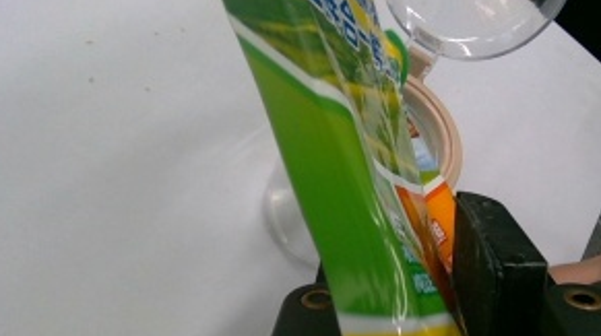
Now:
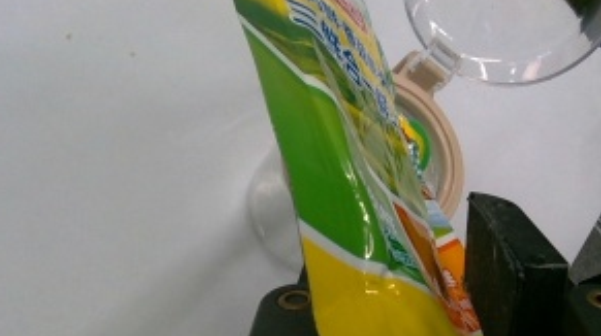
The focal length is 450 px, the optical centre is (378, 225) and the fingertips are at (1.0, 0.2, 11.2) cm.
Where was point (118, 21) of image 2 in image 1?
[132, 63]
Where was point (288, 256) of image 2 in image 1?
[307, 256]
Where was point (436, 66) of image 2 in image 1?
[422, 53]
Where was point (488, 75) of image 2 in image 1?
[471, 52]
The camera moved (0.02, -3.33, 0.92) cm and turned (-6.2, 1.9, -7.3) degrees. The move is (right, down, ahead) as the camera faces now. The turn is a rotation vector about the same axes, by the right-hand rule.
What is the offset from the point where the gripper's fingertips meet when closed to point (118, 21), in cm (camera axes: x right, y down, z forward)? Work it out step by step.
In image 1: (132, 63)
Lens distortion: small
Corrected for the turn = (132, 63) rotated by (6.2, -1.9, 7.3) degrees = (127, -32)
Parallax in y = -32 − 21 = -53 px
Pixels from centre = -32 − 225 = -257 px
Depth = (focal length × move down − pixels from centre × move ahead) ÷ parallax = (450 × (-3.33) − (-257) × 0.92) ÷ (-53) = (-1498.5 − (-236.44)) ÷ (-53) = -1262.06 ÷ (-53) = 23.8 cm
Right of the camera ≈ -13.9 cm
Down from the camera ≈ -10.9 cm
From the fingertips = (right, down, depth) − fingertips = (-13.9, -10.9, 23.8) − (1.0, 0.2, 11.2) = (-14.9, -11.1, 12.6) cm
Would the fingertips close on that exact spot? no
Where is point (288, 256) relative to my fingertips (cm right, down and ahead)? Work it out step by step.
In image 1: (307, 256)
Lens distortion: small
Corrected for the turn = (307, 256) rotated by (6.2, -1.9, 7.3) degrees = (291, 197)
Parallax in y = 197 − 256 = -59 px
Pixels from centre = 197 − 225 = -28 px
Depth = (focal length × move down − pixels from centre × move ahead) ÷ parallax = (450 × (-3.33) − (-28) × 0.92) ÷ (-59) = (-1498.5 − (-25.76)) ÷ (-59) = -1472.74 ÷ (-59) = 25.0 cm
Right of the camera = (x − centre x) × depth ÷ focal length = (288 − 378) × 25.0 ÷ 450 = -5.0 cm
Down from the camera = (y − centre y) × depth ÷ focal length = (256 − 225) × 25.0 ÷ 450 = 1.7 cm
From the fingertips = (right, down, depth) − fingertips = (-5.0, 1.7, 25.0) − (1.0, 0.2, 11.2) = (-6.0, 1.5, 13.8) cm
Would the fingertips close on that exact spot? no
